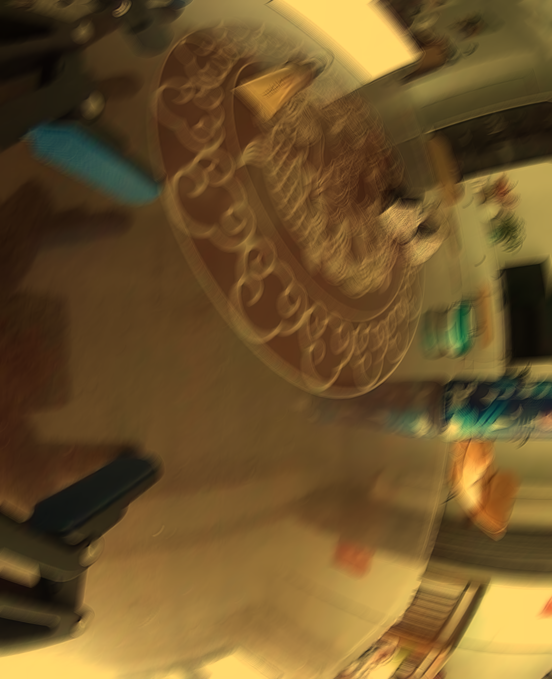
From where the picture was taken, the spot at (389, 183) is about 30 cm away.
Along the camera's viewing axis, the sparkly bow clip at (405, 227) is 27 cm out.
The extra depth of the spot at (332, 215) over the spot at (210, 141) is 7 cm.
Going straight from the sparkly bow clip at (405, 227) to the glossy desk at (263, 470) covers 26 cm.
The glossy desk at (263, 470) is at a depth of 16 cm.
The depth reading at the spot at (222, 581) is 13 cm.
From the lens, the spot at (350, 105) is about 27 cm away.
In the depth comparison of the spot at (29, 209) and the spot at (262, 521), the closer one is the spot at (29, 209).
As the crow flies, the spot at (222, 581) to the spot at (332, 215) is 25 cm.
